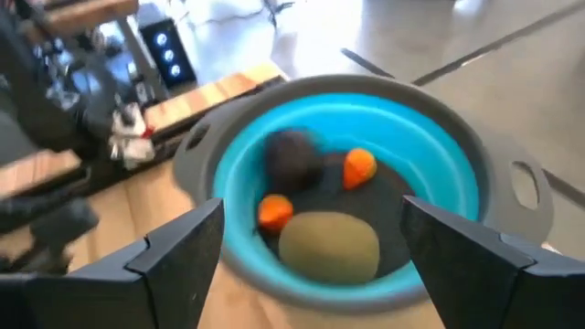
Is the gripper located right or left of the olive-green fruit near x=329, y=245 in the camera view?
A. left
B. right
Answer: A
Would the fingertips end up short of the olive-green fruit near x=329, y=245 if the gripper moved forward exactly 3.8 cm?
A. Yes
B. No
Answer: A
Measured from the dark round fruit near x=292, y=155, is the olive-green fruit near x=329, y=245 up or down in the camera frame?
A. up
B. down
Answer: B
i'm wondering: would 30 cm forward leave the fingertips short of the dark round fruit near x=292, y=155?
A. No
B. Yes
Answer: A
